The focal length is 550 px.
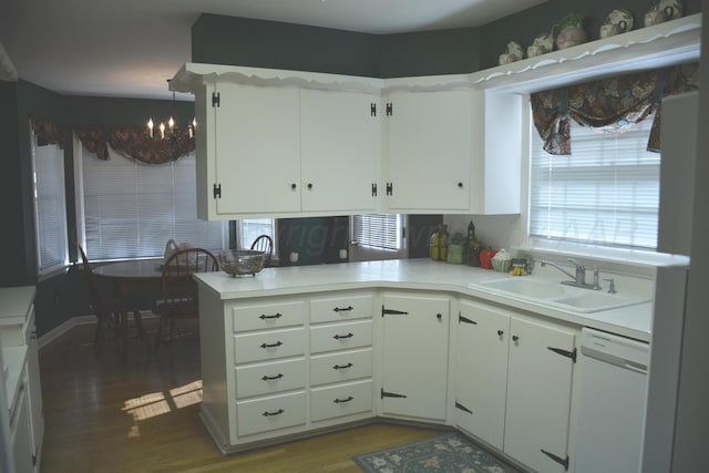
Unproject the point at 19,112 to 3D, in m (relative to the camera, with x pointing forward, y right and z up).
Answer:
(4.88, -2.95, 1.09)

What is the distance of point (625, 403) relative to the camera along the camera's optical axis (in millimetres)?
2152

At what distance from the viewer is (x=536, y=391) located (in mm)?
2592

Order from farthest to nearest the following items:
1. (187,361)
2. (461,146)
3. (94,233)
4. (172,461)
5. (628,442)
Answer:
(94,233)
(187,361)
(461,146)
(172,461)
(628,442)

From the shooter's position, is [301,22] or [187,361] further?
[187,361]

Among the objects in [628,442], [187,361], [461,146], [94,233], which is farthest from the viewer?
[94,233]

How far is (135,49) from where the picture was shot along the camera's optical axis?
3.96 m

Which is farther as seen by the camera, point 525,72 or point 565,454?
point 525,72

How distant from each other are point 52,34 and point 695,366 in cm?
396

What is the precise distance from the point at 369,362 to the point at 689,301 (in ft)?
8.13

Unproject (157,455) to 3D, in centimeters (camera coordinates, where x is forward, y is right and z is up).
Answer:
(298, -106, -118)

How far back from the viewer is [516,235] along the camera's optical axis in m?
3.55

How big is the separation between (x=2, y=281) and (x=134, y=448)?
107 inches

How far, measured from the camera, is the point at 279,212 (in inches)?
132

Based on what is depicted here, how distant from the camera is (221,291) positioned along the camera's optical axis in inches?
112

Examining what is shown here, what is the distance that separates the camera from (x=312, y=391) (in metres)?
3.11

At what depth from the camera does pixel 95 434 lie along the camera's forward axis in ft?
10.6

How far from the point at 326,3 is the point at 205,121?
94 centimetres

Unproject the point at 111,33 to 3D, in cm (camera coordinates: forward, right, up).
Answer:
(357, -157, 131)

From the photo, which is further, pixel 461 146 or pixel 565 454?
pixel 461 146

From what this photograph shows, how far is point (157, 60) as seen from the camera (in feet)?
14.2

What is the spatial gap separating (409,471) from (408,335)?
2.41 feet

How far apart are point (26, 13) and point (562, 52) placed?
293cm
